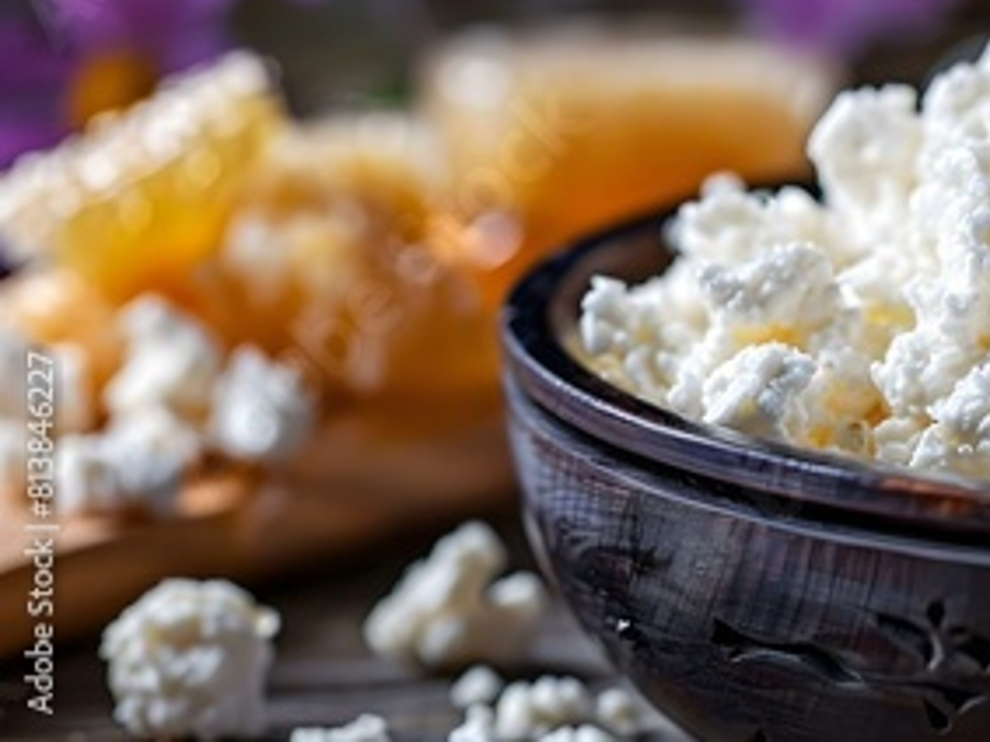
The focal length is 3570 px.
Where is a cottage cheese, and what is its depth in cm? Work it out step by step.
Position in the image: (456, 607)
Endpoints: (365, 642), (536, 575)
Size in pixels = √((536 - 365)² + (642 - 575)²) = 184 px
Real size ≈ 2.1 cm
Depth = focal length · real size / size in pixels = 3570 · 2.1 / 184 = 40.7 cm
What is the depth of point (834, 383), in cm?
34.0
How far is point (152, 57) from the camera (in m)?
0.542
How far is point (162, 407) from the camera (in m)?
0.448
